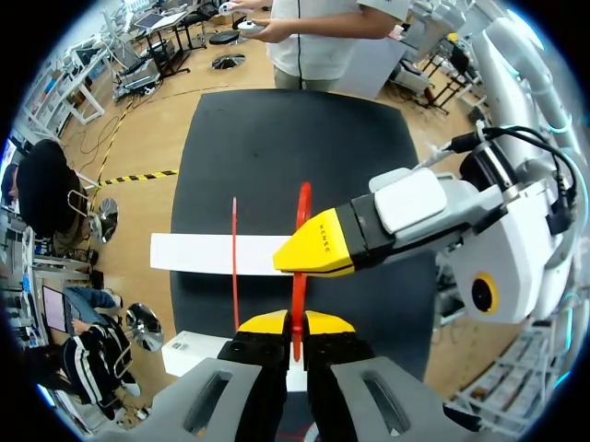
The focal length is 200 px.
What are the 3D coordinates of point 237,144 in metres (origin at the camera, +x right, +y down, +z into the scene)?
(-0.155, -0.209, 0.439)

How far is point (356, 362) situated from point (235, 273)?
0.260m

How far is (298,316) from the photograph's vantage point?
0.351 feet

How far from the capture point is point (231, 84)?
134.7 centimetres

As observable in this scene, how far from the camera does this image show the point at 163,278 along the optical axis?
1033 millimetres

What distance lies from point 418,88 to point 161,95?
283.1 cm

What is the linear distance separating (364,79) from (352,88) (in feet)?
0.536

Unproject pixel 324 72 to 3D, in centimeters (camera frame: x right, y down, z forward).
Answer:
(8.1, -51.1, 48.8)

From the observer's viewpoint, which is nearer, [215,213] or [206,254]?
[206,254]

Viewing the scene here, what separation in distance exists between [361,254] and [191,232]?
15.90 inches

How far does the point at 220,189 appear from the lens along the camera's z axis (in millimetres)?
414

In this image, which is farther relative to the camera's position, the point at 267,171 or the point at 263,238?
the point at 267,171

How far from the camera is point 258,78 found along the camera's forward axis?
138.6cm

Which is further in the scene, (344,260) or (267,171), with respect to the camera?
(267,171)

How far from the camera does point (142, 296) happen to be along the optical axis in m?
0.983

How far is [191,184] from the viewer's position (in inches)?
16.00

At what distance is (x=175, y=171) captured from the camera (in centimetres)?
116.0
